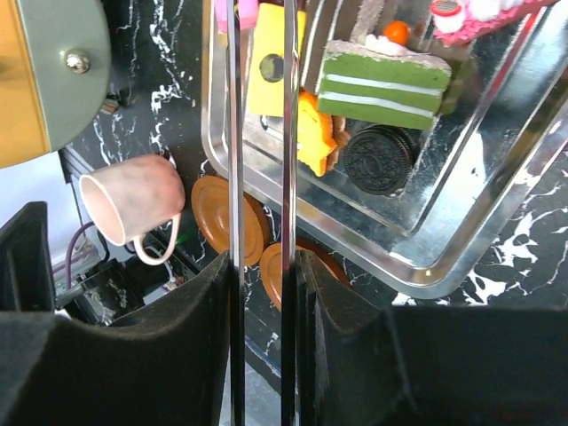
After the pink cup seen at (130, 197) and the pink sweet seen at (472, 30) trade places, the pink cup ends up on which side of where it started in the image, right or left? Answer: Right
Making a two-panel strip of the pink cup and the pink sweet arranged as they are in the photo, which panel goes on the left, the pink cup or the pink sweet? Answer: The pink cup
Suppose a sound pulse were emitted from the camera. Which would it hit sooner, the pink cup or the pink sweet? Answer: The pink sweet
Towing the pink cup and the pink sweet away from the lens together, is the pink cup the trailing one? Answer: No
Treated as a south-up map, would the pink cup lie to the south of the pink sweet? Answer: No
